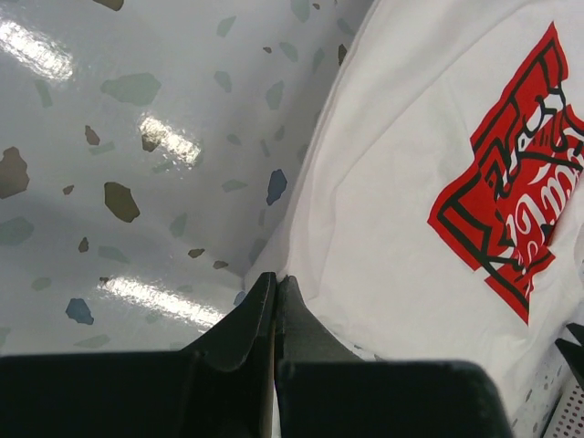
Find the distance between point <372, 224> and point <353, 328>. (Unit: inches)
3.1 in.

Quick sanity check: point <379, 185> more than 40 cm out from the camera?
No.

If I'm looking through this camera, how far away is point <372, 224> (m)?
0.257 m.

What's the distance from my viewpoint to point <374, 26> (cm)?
21.6 cm.

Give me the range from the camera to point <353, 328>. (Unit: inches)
10.4 in.

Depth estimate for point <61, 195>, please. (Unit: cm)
15.4 cm.

